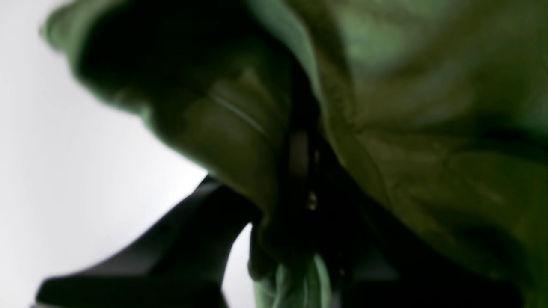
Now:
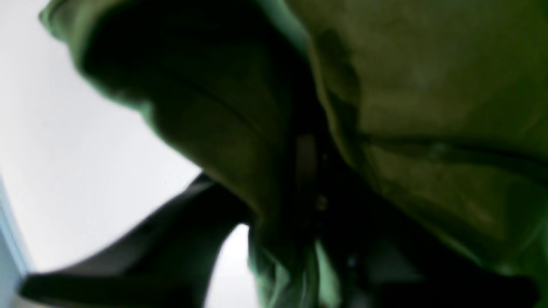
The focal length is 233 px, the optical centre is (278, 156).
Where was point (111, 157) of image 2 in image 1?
[45, 79]
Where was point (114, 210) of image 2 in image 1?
[33, 152]
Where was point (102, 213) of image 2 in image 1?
[14, 155]
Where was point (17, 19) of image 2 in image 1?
out of view
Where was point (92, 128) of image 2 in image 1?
[27, 36]
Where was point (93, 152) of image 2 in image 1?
[21, 68]
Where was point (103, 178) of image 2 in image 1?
[27, 106]
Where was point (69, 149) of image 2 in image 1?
out of view
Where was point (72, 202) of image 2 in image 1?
out of view
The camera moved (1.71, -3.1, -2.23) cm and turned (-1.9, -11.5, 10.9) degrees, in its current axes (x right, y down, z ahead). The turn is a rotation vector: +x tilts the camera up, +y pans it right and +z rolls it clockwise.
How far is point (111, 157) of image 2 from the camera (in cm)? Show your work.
Same point in image 1: (45, 79)
Lens distortion: small
Corrected for the turn = (45, 79) rotated by (1.9, 11.5, -10.9) degrees = (114, 118)
Disparity in y = 118 - 157 = -39 px
Pixels from centre = 118 - 156 = -38 px
Depth = (focal length × move down - pixels from centre × move ahead) / disparity = (233 × (-3.1) - (-38) × (-2.23)) / (-39) = (-722.3 - 84.74) / (-39) = -807.04 / (-39) = 20.7 cm
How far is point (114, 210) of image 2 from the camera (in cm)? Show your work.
Same point in image 1: (33, 152)
Lens distortion: too large to triangulate
Depth by eye ≈ 22.9 cm
